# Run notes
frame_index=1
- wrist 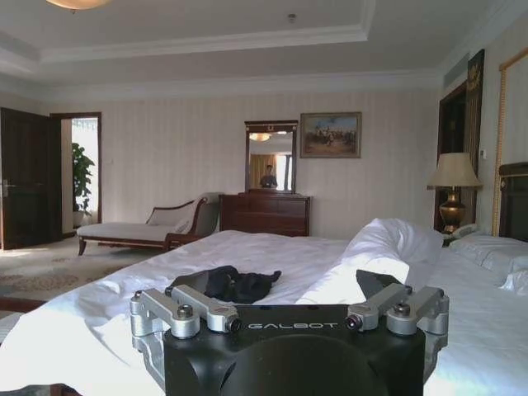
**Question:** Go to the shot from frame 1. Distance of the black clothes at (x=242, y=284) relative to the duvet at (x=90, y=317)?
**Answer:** 1.6 feet

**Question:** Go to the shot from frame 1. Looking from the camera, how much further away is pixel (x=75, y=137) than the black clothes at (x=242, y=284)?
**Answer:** 14.1 feet

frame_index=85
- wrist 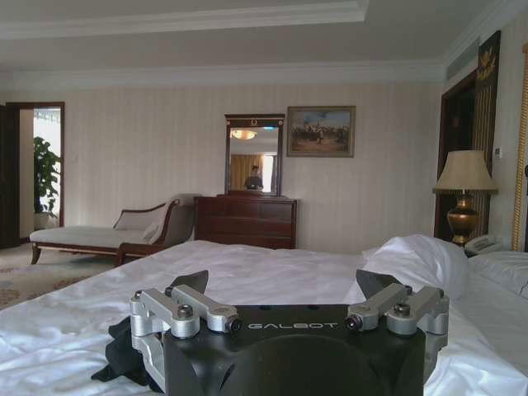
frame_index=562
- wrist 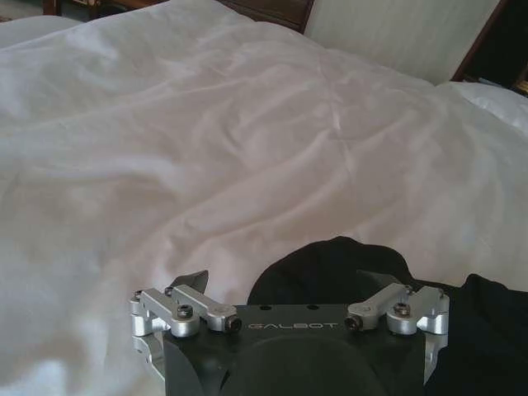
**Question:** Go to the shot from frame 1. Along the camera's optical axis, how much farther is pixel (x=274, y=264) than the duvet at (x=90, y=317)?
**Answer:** 2.1 feet

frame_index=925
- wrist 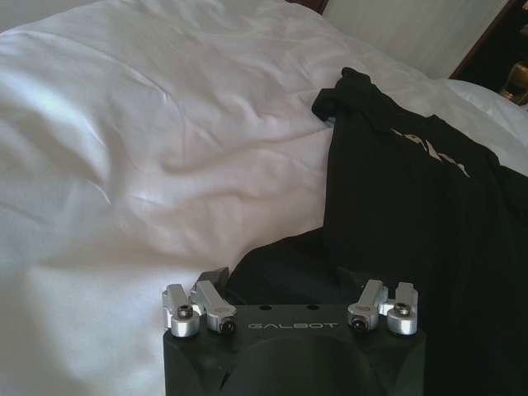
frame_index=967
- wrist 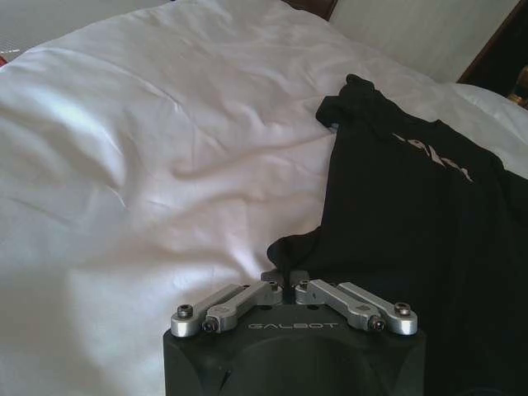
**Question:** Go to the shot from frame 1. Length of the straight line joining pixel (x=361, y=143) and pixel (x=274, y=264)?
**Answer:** 10.1 feet

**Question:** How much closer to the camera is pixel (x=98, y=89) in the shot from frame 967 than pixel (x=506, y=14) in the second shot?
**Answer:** 6.9 feet

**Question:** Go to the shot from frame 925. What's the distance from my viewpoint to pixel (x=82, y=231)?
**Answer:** 0.6 feet

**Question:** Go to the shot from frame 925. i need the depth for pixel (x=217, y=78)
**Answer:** 1.2 feet

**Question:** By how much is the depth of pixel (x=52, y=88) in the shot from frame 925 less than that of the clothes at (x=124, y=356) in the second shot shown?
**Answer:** 1.5 feet

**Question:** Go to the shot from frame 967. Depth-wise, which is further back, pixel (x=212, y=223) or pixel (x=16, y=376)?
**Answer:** pixel (x=212, y=223)

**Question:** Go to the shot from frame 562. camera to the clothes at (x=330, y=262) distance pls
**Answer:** 0.8 feet

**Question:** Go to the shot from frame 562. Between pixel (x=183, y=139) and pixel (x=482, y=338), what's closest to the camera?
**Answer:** pixel (x=482, y=338)

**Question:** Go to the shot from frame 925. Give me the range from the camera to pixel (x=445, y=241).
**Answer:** 1.1 feet

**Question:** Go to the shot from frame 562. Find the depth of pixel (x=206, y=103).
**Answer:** 1.5 feet

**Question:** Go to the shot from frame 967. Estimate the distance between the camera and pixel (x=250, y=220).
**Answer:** 0.9 feet

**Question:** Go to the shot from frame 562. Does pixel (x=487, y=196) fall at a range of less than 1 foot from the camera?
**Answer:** no

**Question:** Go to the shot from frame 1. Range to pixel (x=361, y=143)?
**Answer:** 13.8 feet

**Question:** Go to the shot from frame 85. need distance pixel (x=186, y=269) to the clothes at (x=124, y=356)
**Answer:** 2.5 feet

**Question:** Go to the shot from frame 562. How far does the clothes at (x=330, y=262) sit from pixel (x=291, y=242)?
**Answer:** 0.2 feet

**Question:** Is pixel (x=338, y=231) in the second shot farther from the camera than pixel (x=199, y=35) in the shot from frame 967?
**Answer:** yes

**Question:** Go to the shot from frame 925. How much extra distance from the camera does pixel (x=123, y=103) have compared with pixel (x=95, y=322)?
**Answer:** 0.3 feet

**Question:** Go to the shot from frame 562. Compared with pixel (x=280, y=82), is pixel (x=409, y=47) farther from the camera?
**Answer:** yes

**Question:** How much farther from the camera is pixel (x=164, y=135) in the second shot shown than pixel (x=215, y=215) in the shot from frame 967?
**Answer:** 12.8 feet

